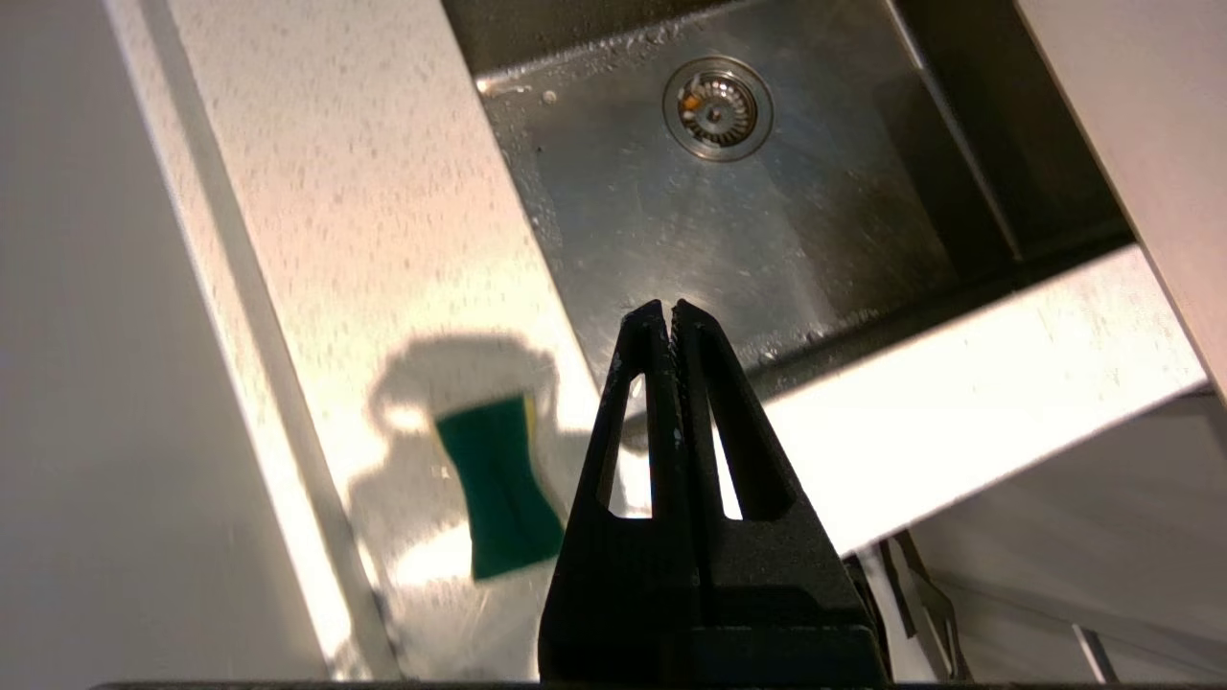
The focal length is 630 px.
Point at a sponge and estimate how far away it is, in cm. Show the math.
Location: (483, 432)
Edge pixels: (481, 406), (521, 566)
Span in the image = √((521 - 481)² + (566 - 406)²) = 165 px
Actual span ≈ 8.9 cm
Depth = focal length × actual span / span in the image = 630 × 8.9 / 165 = 34.0 cm
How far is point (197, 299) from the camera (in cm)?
32.0
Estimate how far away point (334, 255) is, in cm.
35.7
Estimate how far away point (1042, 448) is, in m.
0.39
